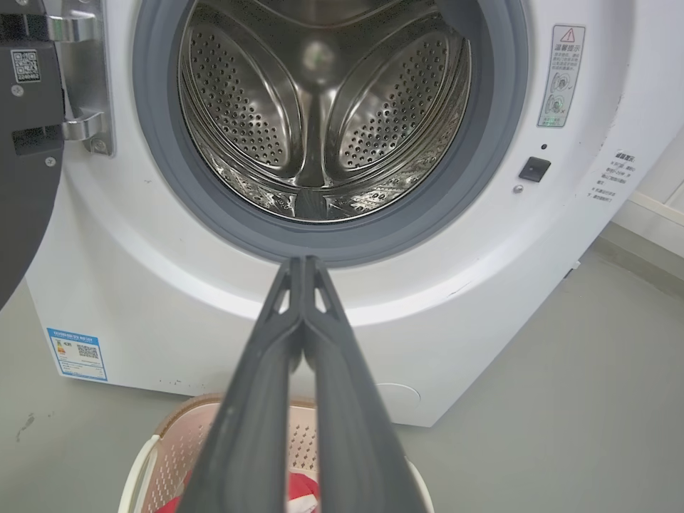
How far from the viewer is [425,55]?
0.634 m

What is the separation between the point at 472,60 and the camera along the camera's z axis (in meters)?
0.324

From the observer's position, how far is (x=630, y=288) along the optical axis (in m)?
1.286

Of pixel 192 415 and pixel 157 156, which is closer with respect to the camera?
pixel 157 156

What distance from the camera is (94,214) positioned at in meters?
0.332

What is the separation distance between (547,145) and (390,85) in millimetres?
398

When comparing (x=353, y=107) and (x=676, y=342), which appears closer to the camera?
(x=353, y=107)

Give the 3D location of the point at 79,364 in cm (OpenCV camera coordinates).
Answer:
(-38.1, 15.8, 47.5)

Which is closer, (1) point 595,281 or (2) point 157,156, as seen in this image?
(2) point 157,156

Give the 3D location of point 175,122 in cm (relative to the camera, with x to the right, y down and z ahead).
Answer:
(-15.8, -12.7, 31.7)

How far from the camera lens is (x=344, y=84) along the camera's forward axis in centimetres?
64.7

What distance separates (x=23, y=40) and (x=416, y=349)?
0.497 metres

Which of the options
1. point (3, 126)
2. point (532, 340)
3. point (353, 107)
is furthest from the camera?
point (532, 340)

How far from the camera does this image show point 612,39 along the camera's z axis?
28.0 cm

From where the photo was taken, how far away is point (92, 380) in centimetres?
50.2

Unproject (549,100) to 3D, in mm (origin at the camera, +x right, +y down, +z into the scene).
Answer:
(181, -136, 315)

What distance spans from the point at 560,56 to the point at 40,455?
2.467ft

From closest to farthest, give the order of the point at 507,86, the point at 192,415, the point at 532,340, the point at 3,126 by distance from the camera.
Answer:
1. the point at 3,126
2. the point at 507,86
3. the point at 192,415
4. the point at 532,340

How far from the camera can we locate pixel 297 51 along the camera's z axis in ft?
1.981

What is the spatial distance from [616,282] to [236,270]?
139.7 centimetres

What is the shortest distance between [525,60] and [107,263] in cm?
45.2

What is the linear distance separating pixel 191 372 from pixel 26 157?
1.170 feet

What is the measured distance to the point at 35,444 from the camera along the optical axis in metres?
0.444
